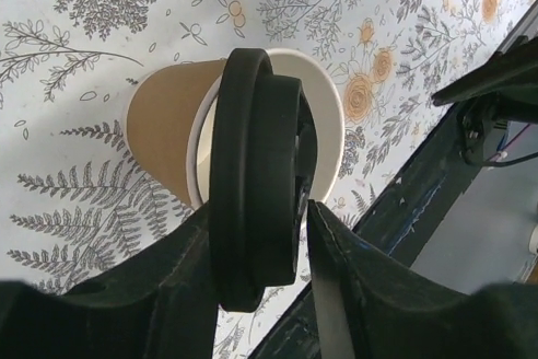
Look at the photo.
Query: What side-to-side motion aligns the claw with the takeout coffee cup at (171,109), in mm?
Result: Just about 41mm to the left.
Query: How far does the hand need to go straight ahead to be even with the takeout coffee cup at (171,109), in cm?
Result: About 4.8cm, forward only.
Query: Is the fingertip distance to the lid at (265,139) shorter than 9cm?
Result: Yes.
